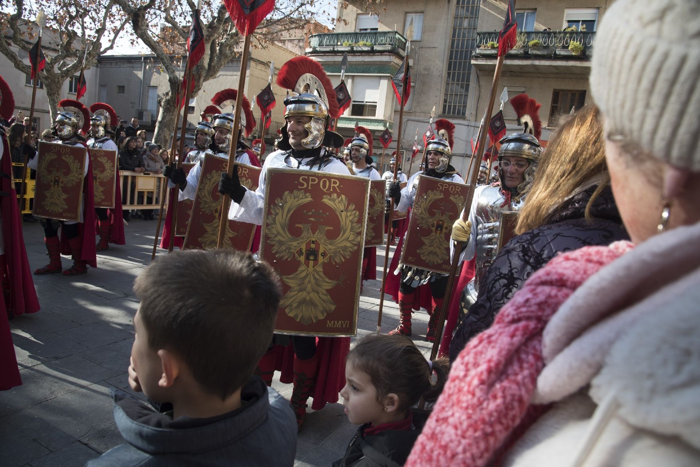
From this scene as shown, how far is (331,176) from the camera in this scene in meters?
2.93

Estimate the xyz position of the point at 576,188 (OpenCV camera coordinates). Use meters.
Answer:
(0.62, -0.12, 1.35)

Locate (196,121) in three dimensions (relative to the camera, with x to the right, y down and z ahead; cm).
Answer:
(-900, -656, 2920)

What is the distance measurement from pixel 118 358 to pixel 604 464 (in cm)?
403

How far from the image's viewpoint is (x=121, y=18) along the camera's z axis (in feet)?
52.1

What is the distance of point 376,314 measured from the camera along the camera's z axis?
584 cm

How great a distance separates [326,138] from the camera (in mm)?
4062

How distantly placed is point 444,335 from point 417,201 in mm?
1840

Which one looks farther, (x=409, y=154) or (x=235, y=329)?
(x=409, y=154)

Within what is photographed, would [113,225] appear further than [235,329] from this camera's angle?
Yes

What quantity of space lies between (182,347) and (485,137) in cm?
226

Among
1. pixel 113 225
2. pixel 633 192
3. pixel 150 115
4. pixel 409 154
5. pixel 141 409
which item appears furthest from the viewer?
pixel 150 115

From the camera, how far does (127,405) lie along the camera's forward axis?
1151mm

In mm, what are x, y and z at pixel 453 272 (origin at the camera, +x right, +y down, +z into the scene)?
(575, 218, 2773)

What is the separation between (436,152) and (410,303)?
183 centimetres

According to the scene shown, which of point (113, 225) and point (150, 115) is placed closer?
point (113, 225)

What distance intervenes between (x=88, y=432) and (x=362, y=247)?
74.7 inches

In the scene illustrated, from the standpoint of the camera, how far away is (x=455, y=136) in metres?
21.8

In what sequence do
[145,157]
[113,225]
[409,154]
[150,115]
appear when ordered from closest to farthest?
[113,225] → [145,157] → [409,154] → [150,115]

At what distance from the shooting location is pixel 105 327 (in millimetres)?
4531

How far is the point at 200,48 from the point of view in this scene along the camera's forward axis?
4.64 metres

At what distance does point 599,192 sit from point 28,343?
4363 millimetres

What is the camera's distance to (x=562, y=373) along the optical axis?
56 cm
